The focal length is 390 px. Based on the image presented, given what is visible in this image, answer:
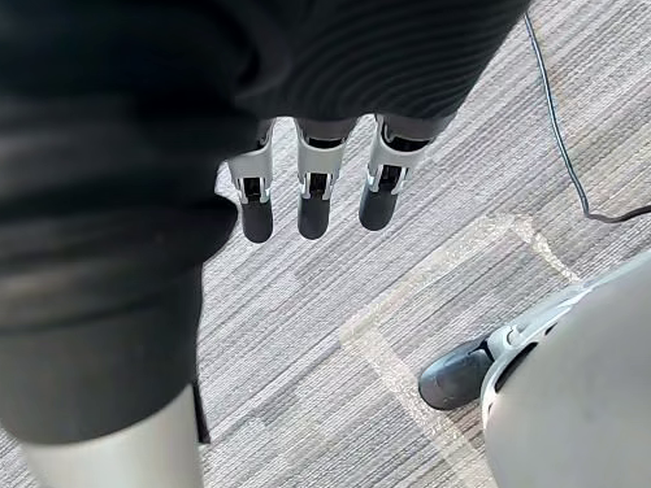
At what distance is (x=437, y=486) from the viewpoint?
52.4 centimetres

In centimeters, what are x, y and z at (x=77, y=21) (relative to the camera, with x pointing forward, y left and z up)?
(4.0, 2.6, 2.4)

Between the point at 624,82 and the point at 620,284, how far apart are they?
56.9cm

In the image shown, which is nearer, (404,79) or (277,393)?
(404,79)

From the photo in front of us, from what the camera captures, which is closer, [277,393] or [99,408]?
[99,408]

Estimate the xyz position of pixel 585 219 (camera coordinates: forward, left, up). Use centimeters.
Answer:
(57.1, -35.2, 3.2)

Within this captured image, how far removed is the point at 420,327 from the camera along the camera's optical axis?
573 mm

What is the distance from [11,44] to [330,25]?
0.043 metres

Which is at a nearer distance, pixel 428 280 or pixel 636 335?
pixel 636 335

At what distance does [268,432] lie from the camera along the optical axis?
57.6 cm

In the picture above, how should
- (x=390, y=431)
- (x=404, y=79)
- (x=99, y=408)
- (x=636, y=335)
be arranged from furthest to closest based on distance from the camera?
(x=390, y=431) → (x=636, y=335) → (x=404, y=79) → (x=99, y=408)

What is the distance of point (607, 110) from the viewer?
1.967 feet

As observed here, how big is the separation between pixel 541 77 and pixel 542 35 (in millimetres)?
71

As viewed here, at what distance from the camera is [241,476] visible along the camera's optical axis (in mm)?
568

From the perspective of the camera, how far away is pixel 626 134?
0.588 m

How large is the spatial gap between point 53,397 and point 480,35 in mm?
88

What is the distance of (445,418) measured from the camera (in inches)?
21.29

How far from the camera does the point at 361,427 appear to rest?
555mm

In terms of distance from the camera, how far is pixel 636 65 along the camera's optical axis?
608mm

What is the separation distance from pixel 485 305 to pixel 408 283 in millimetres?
105

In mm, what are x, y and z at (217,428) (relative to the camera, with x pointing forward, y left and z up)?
(591, 169, -290)

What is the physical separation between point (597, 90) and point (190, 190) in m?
0.722

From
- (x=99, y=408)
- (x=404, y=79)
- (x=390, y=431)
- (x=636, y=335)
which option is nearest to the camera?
(x=99, y=408)
